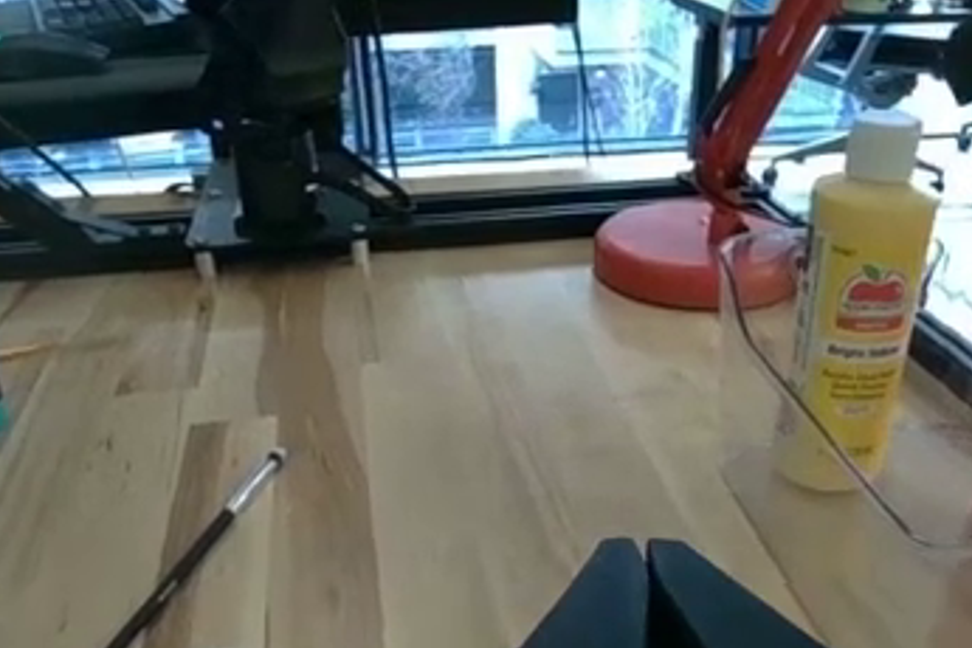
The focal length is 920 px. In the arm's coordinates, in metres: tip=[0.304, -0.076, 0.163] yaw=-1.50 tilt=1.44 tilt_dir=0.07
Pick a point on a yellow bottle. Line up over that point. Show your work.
Yellow bottle: at (863, 302)
Going straight down, the gripper lands: below the image
Error right in the image ≈ 0.109 m
Error up in the image ≈ 0.260 m
Image right, in the arm's axes = (cos(yaw), sin(yaw)) = (cos(-1.50), sin(-1.50)) = (0.071, -0.997)
Image up, in the arm's axes = (-sin(yaw), cos(yaw)) = (0.997, 0.071)
Move = error right × image right + error up × image up = 0.109 × (0.071, -0.997) + 0.260 × (0.997, 0.071) = (0.267, -0.090) m
New position = tip + move = (0.304, -0.076) + (0.267, -0.090) = (0.571, -0.166) m
Length of the move = √(0.267² + (-0.090)²) = 0.282 m
Already lined up (within 0.02 m)? 0.282 ≥ 0.02, so no
